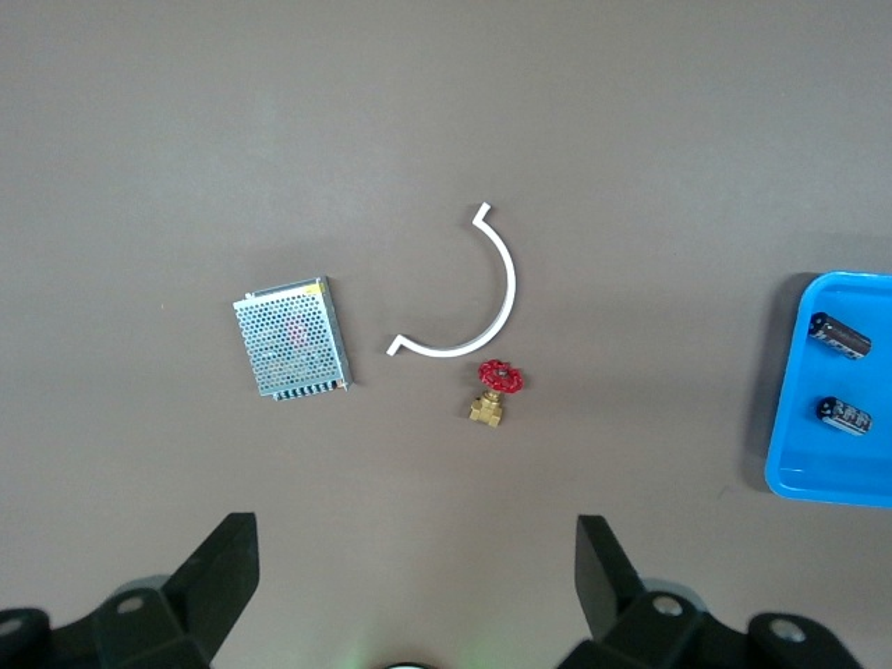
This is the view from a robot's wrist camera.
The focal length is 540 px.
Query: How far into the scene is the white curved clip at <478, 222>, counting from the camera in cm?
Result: 57.6 cm
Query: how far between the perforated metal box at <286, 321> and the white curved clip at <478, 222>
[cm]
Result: 23.5 cm
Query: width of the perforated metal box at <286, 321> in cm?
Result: 10.4 cm
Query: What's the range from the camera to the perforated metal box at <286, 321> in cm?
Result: 59.1 cm
